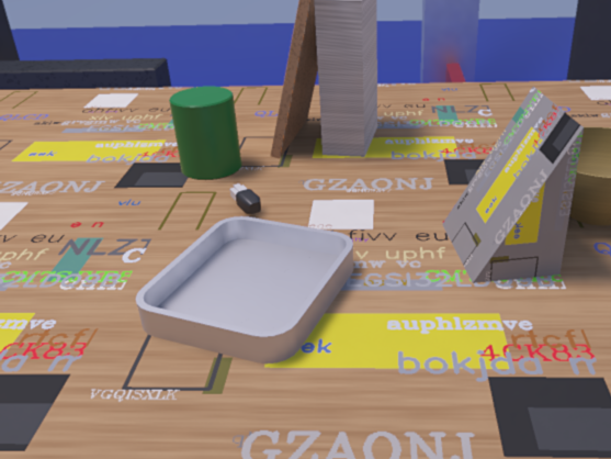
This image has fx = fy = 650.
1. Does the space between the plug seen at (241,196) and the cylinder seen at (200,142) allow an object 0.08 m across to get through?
no
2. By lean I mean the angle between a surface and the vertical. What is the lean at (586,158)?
about 24°
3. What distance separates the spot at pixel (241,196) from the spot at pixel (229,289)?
about 0.11 m
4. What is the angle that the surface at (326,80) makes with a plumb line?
about 0°
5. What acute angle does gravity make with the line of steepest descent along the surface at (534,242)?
about 0°
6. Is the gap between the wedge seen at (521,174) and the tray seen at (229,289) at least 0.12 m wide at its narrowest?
no
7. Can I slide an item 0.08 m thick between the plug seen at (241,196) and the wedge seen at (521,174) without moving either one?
yes
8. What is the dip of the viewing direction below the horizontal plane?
about 29°
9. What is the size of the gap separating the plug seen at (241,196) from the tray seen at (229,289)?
about 0.03 m
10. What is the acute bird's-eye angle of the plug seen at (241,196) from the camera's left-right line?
about 62°
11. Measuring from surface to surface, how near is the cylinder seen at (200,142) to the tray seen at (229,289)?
about 0.11 m
